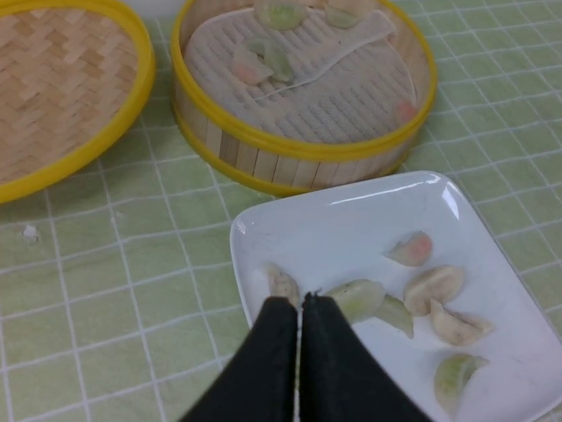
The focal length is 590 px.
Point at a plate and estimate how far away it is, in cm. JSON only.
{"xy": [326, 232], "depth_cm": 52.3}
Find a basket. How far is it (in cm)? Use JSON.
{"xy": [284, 166], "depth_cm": 51.3}
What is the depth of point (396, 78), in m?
0.62
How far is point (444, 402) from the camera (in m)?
0.44
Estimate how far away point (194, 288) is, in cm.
47.5
